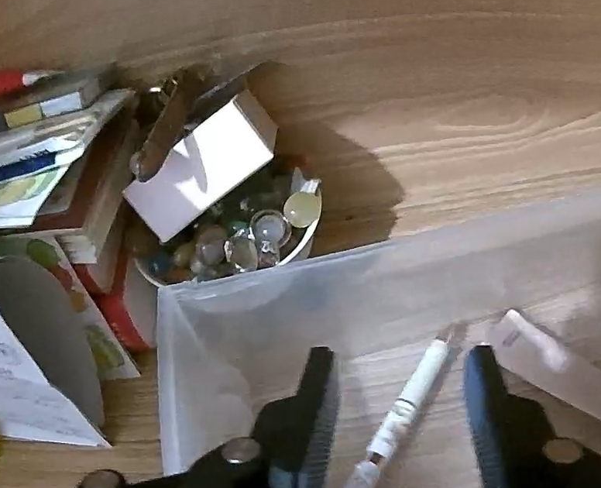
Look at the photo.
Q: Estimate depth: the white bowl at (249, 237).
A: 0.235 m
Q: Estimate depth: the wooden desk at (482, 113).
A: 0.286 m
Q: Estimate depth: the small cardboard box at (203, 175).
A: 0.220 m
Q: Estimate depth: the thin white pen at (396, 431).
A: 0.196 m
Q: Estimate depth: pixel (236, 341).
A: 0.218 m
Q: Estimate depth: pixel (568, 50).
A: 0.252 m
